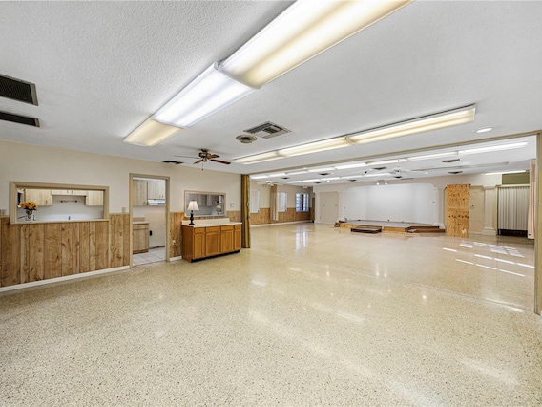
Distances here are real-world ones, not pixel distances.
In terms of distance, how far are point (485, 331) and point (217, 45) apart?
12.4 feet

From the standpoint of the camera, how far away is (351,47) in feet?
4.80

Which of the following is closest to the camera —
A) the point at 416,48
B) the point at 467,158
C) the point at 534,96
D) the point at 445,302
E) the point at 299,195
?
the point at 416,48

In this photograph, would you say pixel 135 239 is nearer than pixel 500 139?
No

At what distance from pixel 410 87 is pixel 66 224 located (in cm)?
557

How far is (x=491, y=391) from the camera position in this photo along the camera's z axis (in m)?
1.76

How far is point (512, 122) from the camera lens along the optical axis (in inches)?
115

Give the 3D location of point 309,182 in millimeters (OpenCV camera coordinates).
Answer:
(2005, -1094, 12069)

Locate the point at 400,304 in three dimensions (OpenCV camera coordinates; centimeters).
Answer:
(176, 138, 318)

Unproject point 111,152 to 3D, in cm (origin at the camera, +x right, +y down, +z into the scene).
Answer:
(-318, -101, 421)

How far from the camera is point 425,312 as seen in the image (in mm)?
2959

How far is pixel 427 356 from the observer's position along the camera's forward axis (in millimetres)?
2123

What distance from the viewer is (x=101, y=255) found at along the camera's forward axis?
4.33 metres

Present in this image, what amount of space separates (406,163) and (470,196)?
18.2 ft

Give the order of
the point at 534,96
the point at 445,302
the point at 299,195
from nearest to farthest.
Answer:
the point at 534,96 → the point at 445,302 → the point at 299,195

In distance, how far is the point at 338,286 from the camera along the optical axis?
3812mm

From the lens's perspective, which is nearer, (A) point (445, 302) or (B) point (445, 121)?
(B) point (445, 121)

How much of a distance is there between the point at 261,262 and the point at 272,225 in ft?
23.6

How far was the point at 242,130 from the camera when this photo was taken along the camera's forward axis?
3.06m

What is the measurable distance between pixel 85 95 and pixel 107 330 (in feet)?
8.05

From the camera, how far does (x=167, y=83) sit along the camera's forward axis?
184cm

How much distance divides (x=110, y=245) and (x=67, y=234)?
0.74 meters

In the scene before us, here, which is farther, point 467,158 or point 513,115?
point 467,158
